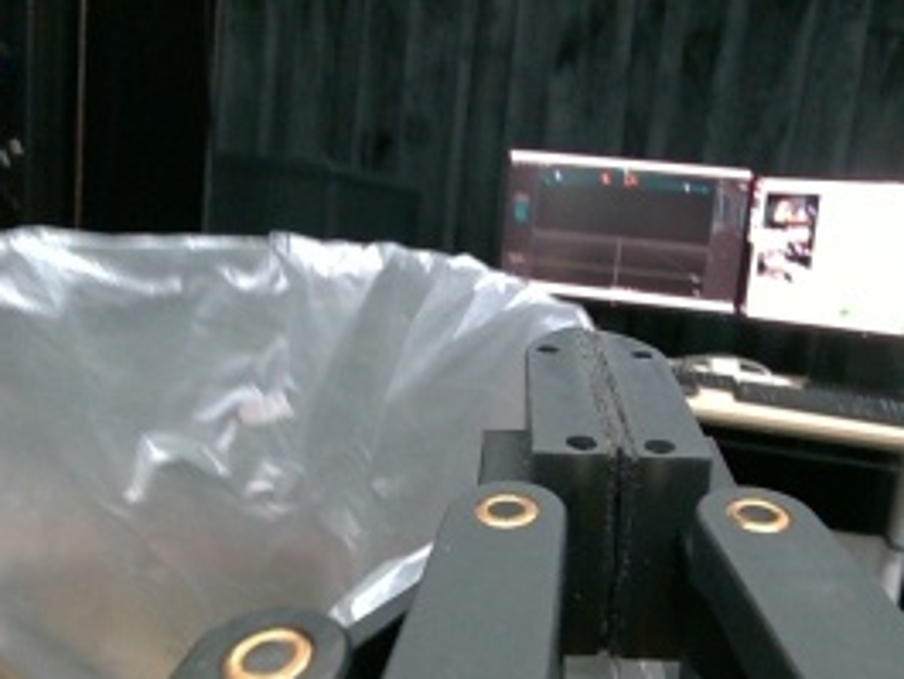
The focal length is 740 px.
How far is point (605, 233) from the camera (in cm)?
183.6
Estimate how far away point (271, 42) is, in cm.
224.2
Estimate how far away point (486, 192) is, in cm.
213.8
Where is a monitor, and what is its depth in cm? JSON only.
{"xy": [622, 230], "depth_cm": 182.8}
